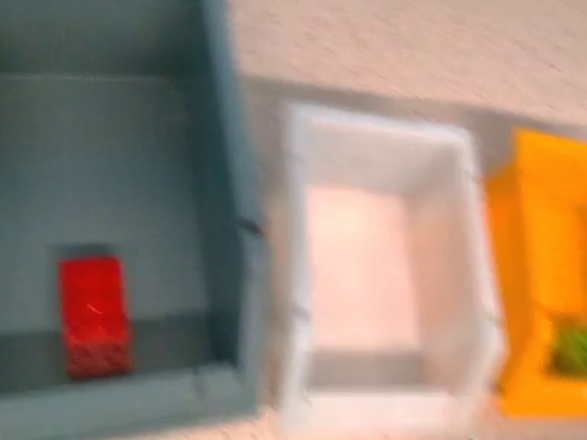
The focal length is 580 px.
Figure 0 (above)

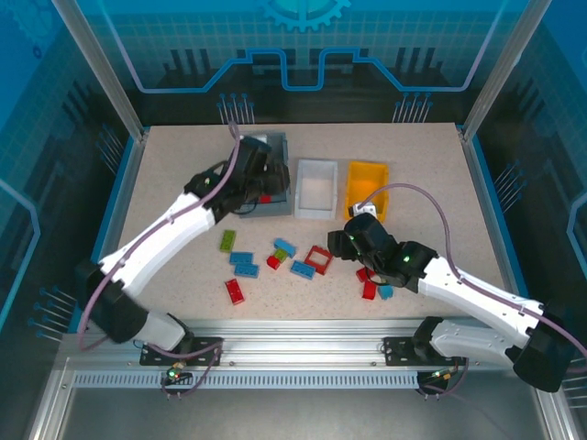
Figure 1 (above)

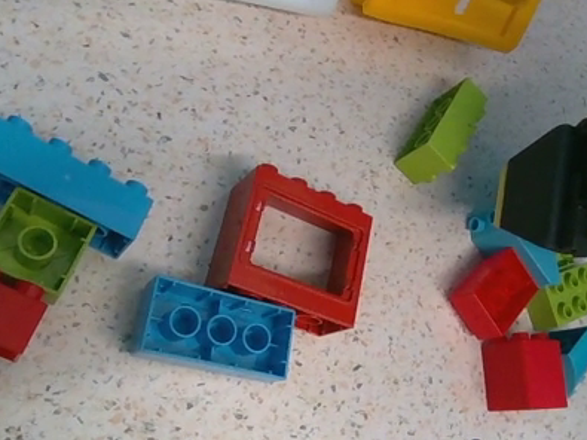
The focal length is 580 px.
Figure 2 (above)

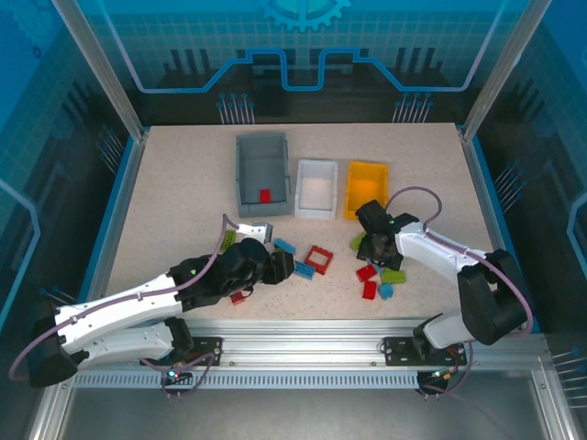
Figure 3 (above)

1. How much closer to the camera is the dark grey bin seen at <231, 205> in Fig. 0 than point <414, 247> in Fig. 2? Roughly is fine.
6 centimetres
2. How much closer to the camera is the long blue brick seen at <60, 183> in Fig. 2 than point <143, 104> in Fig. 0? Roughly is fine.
18 centimetres
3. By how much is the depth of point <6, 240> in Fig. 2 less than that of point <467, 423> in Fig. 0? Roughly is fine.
15 centimetres
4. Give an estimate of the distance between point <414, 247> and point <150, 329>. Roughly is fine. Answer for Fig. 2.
around 16 centimetres
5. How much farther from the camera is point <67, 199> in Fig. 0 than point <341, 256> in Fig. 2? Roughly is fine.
7 centimetres
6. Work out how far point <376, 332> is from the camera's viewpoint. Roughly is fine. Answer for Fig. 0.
around 38 centimetres
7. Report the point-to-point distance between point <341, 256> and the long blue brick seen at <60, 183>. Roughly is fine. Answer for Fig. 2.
around 13 centimetres
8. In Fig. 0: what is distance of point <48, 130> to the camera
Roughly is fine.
around 37 centimetres
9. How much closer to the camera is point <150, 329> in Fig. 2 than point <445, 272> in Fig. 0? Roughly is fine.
13 centimetres
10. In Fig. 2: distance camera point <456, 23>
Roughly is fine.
around 36 centimetres
